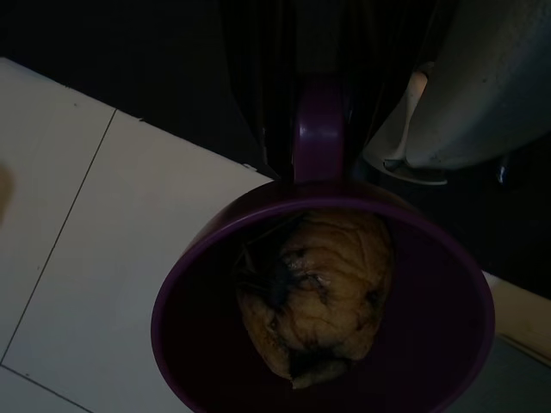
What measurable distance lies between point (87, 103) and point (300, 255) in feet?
2.384

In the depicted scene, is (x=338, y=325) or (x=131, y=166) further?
(x=131, y=166)

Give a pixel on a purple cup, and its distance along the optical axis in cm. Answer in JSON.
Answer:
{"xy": [327, 301], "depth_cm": 10.5}

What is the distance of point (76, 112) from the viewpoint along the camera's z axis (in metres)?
0.680

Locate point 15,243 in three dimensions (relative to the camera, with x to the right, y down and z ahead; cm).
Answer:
(-53.5, 6.1, 69.4)

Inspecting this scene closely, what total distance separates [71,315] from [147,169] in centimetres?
33.3

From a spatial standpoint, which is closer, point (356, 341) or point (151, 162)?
point (356, 341)

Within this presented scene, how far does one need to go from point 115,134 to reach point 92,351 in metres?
0.435

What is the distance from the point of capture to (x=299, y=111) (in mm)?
81

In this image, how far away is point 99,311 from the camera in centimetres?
67.6

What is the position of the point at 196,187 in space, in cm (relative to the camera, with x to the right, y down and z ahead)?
(-15.4, -5.1, 66.5)

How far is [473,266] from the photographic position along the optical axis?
0.340 ft

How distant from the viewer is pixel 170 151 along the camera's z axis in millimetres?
669

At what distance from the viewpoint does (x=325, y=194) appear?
3.42 inches

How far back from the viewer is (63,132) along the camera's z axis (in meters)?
0.683

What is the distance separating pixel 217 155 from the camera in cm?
65.6

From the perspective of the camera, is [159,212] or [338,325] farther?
[159,212]

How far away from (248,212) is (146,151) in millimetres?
643
